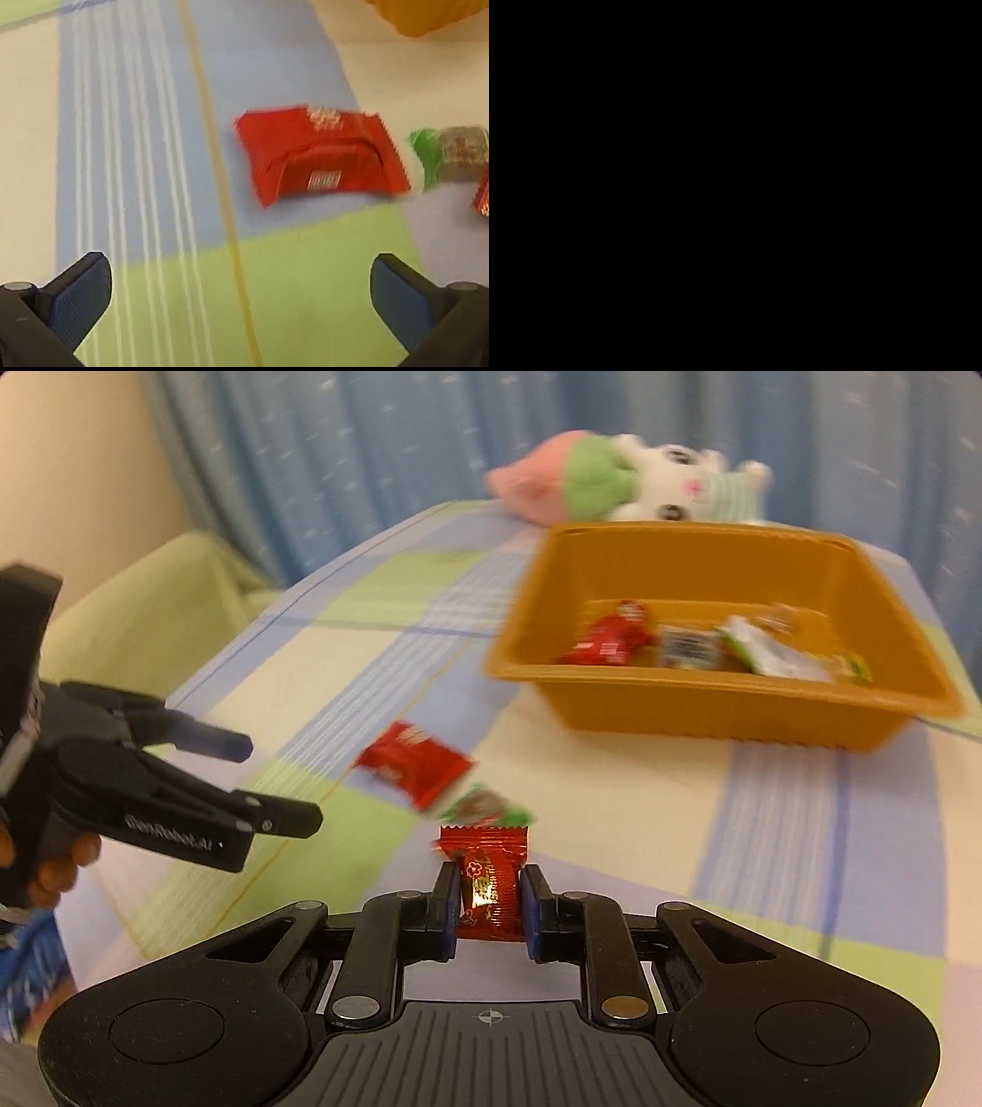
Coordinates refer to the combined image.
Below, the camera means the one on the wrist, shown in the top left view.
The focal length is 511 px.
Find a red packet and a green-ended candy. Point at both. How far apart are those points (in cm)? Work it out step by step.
Red packet: at (320, 156), depth ≈ 20.0 cm
Green-ended candy: at (453, 153), depth ≈ 20.5 cm
Gap in the image plane ≈ 5.9 cm
Depth gap = 20.5 - 20.0 = 0.5 cm
Total distance = √(gap in the image plane² + depth gap²) = √(5.9² + 0.5²) = 5.9 cm
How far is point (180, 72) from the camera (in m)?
0.261
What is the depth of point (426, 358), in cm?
7.0
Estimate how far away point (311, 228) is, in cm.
20.6
